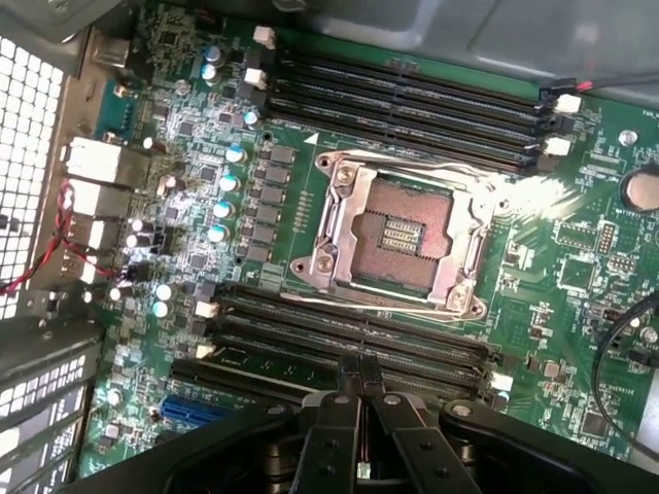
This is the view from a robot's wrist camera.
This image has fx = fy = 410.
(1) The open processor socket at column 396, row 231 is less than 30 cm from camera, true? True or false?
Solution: true
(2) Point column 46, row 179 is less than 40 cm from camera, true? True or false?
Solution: true
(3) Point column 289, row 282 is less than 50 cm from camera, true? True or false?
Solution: true
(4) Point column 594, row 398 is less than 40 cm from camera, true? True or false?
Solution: true
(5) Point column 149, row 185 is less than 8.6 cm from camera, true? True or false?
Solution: false
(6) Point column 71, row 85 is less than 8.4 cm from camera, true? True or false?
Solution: false
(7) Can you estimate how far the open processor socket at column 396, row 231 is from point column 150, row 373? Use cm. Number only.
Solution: 15.2
